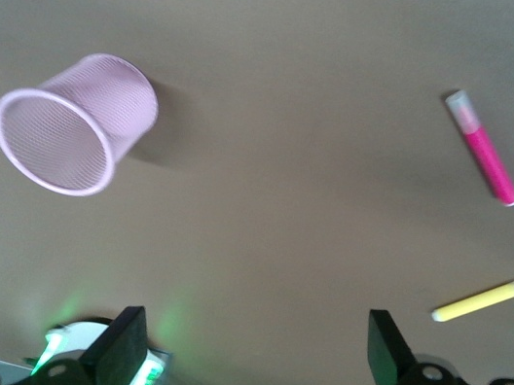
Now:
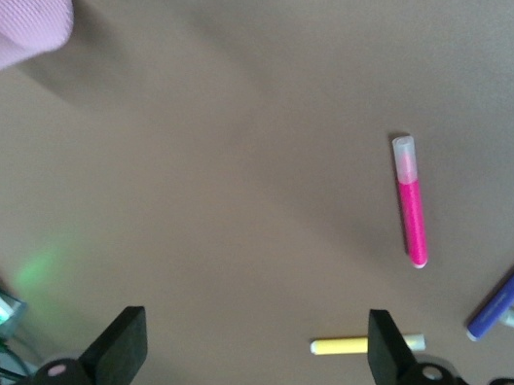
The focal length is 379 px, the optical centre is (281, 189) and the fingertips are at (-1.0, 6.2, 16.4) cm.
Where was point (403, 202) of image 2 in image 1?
[475, 150]
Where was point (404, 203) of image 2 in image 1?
[476, 151]
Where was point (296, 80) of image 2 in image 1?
[345, 80]
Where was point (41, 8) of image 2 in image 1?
[135, 102]
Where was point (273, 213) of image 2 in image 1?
[360, 201]
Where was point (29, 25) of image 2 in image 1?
[130, 119]
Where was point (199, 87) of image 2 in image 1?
[267, 116]
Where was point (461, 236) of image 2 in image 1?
out of view
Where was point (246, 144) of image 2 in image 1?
[320, 149]
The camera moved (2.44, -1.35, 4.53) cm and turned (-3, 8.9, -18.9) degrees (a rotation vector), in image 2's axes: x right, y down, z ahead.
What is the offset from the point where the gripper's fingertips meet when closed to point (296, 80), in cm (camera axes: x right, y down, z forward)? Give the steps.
Same point in image 1: (345, 80)
Lens distortion: small, but the point shifts too little to triangulate reliably
Depth: about 27.5 cm
Right of the camera = (x - centre x) * depth / focal length = (296 - 281) * 27.5 / 379 = 1.1 cm
Down from the camera = (y - centre y) * depth / focal length = (80 - 189) * 27.5 / 379 = -7.9 cm
From the fingertips = (right, down, depth) - fingertips = (1.1, -7.9, 27.5) - (-1.0, 6.2, 16.4) = (2.1, -14.1, 11.1) cm
Would the fingertips close on that exact spot? no
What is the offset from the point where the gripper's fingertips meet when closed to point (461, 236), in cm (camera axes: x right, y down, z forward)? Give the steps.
Same point in image 1: out of view, so can't triangulate
Depth: about 32.9 cm
Right of the camera: about 15.8 cm
Down from the camera: about 4.1 cm
From the fingertips = (right, down, depth) - fingertips = (15.8, 4.1, 32.9) - (-1.0, 6.2, 16.4) = (16.8, -2.1, 16.5) cm
Would the fingertips close on that exact spot? no
